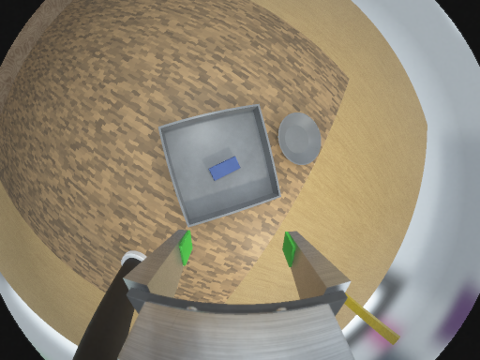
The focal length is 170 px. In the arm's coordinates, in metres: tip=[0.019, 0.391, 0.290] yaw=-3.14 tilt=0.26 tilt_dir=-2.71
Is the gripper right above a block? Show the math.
Block: at (224, 168)
Spot straight below the gripper: (210, 186)
Offset right in the image ≈ 0.030 m
Offset up in the image ≈ 0.043 m
Image right, in the arm's axes = (cos(yaw), sin(yaw)) = (cos(-3.14), sin(-3.14)) = (-1.000, -0.002)
Image up, in the arm's axes = (-sin(yaw), cos(yaw)) = (0.002, -1.000)
Move = offset right × image right + offset up × image up = 0.030 × (-1.000, -0.002) + 0.043 × (0.002, -1.000) = (-0.030, -0.043) m
Target = tip + move = (0.019, 0.391) + (-0.030, -0.043) = (-0.011, 0.348) m
Distance to move = √((-0.030)² + (-0.043)²) = 0.052 m
Lined up (within 0.02 m)? 0.052 ≥ 0.02, so no
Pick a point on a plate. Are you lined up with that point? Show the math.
Plate: at (299, 138)
Spot straight below the gripper: (210, 186)
Offset right in the image ≈ 0.238 m
Offset up in the image ≈ 0.128 m
Image right, in the arm's axes = (cos(yaw), sin(yaw)) = (cos(-3.14), sin(-3.14)) = (-1.000, -0.002)
Image up, in the arm's axes = (-sin(yaw), cos(yaw)) = (0.002, -1.000)
Move = offset right × image right + offset up × image up = 0.238 × (-1.000, -0.002) + 0.128 × (0.002, -1.000) = (-0.238, -0.128) m
Target = tip + move = (0.019, 0.391) + (-0.238, -0.128) = (-0.219, 0.263) m
Distance to move = √((-0.238)² + (-0.128)²) = 0.270 m
Lined up (within 0.02 m)? 0.270 ≥ 0.02, so no
